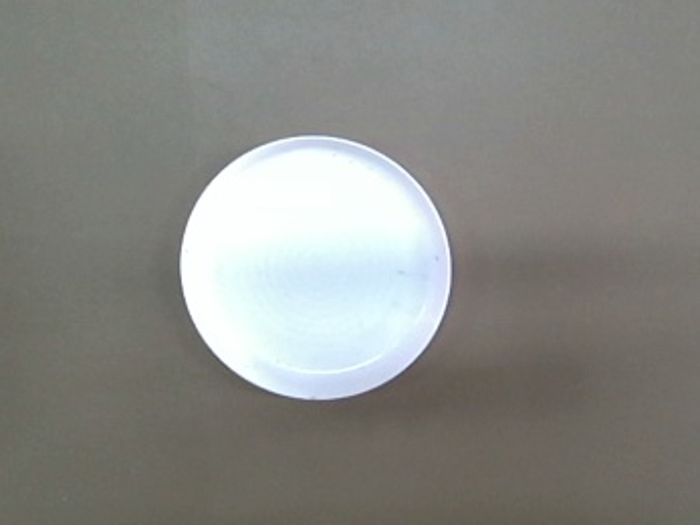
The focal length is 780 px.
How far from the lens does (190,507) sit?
1.979 feet

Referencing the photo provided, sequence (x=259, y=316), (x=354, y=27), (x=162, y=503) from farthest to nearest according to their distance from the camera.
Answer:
(x=162, y=503)
(x=259, y=316)
(x=354, y=27)

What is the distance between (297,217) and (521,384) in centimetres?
20.5

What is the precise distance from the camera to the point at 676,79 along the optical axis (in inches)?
20.62

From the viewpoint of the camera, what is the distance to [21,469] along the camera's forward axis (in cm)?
60.5

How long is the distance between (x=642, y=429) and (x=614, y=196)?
0.179 metres

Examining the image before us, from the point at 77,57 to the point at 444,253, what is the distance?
0.279 m

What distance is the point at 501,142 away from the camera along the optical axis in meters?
0.539

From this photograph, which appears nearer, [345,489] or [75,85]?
[75,85]

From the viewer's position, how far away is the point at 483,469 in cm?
58.4

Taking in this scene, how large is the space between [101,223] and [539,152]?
1.017ft

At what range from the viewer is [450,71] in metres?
0.533

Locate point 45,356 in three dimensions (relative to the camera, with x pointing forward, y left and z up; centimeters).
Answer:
(58.8, 21.8, -6.8)

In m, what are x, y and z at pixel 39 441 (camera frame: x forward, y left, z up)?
(0.600, 0.228, -0.133)

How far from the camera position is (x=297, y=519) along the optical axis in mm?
600

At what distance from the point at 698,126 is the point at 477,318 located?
0.208m

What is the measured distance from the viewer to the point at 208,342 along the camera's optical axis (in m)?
0.560

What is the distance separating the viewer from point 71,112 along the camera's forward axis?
0.554 m

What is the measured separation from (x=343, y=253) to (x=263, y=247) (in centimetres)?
5.6

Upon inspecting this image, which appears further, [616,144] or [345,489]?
[345,489]

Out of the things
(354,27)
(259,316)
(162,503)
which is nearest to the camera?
(354,27)

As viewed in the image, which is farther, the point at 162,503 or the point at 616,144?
the point at 162,503

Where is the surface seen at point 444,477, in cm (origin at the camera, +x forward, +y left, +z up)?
(58.7, -7.3, -16.4)
